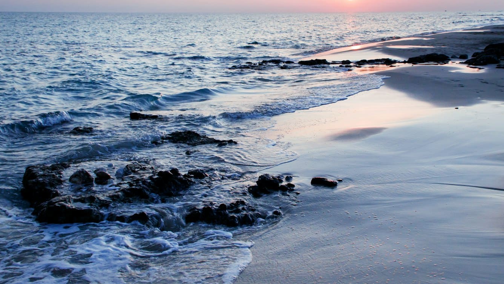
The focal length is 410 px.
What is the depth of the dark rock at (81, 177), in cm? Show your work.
Edges: (69, 177), (94, 179)
Actual span ≈ 37.9 cm
Apparent span = √((94 − 69)² + (179 − 177)²) = 25 px
Depth = focal length × actual span / apparent span = 410 × 37.9 / 25 = 621.6 cm
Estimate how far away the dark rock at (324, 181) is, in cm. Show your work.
Edges: (310, 180), (337, 183)
Actual span ≈ 38.6 cm
Apparent span = √((337 − 310)² + (183 − 180)²) = 27 px
Depth = focal length × actual span / apparent span = 410 × 38.6 / 27 = 586.1 cm
